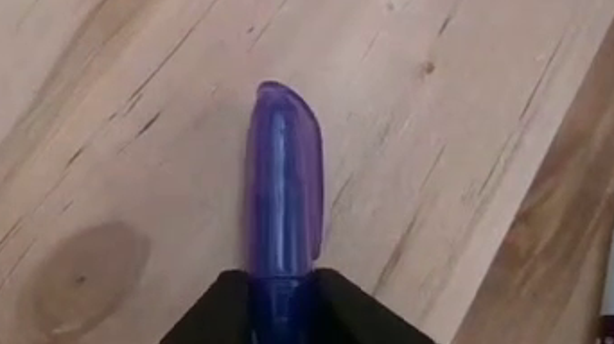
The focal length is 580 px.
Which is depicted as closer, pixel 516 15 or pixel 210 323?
pixel 210 323

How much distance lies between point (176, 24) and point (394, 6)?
0.124ft

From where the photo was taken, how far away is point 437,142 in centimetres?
10.0

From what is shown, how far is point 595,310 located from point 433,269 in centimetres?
2.7

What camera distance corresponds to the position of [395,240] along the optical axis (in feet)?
0.31

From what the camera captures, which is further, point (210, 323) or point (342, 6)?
point (342, 6)

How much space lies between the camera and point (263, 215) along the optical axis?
0.09 m

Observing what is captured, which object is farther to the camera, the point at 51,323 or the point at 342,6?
the point at 342,6

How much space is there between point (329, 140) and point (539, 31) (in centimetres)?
4.3

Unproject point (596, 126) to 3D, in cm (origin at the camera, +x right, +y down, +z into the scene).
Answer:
(4.9, -0.8, 10.6)

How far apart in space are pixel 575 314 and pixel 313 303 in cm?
4.2

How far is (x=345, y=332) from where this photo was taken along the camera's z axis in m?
0.08

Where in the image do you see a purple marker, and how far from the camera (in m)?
(282,212), 0.088 m

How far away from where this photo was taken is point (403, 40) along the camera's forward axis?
104 millimetres

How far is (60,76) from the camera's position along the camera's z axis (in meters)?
0.09

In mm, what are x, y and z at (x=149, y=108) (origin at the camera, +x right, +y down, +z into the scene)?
(-26, -10, 93)

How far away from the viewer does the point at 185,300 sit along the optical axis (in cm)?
8.7

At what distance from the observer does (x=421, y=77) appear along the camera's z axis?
0.10m
